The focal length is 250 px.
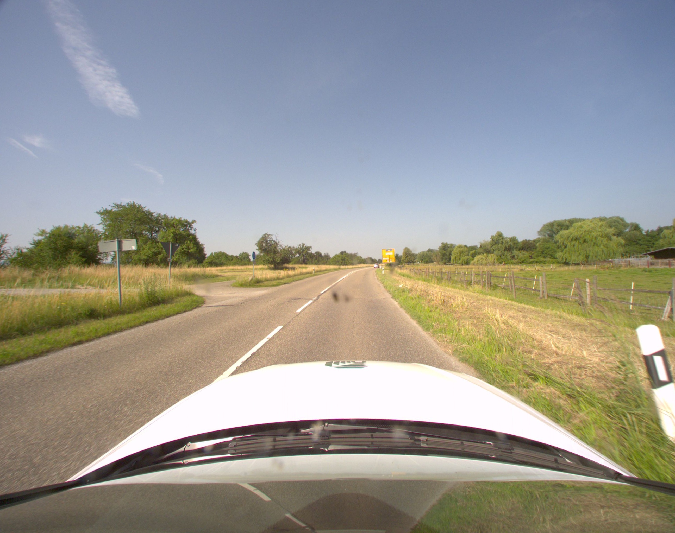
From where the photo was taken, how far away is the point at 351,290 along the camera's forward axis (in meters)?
15.4

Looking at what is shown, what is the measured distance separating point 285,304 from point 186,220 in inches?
1405

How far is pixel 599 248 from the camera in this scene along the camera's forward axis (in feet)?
229

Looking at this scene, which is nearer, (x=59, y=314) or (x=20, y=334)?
(x=20, y=334)

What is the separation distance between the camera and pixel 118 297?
7621 millimetres

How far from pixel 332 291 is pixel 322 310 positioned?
20.8ft

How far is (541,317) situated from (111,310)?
12.8m

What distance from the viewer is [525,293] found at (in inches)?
643

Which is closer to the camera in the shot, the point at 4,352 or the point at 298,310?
the point at 4,352

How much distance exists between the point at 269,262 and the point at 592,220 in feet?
308

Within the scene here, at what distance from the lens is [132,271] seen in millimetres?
20765

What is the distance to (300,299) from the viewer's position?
37.5 ft

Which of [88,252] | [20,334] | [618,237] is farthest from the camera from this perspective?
[618,237]

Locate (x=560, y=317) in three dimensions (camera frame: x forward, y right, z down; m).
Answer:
(7.97, 6.89, 1.63)

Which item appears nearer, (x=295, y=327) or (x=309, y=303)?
(x=295, y=327)

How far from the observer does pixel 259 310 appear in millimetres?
8626

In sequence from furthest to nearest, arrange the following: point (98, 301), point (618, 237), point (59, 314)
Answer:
point (618, 237) → point (98, 301) → point (59, 314)

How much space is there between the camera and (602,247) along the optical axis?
69689 mm

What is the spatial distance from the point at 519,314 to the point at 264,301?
363 inches

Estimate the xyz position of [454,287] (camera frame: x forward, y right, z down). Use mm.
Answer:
(19061, 8444, 1698)

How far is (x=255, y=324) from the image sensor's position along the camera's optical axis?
650 cm

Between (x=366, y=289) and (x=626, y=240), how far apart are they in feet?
310

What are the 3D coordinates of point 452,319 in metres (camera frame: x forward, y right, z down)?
(6.51, 2.84, 1.38)
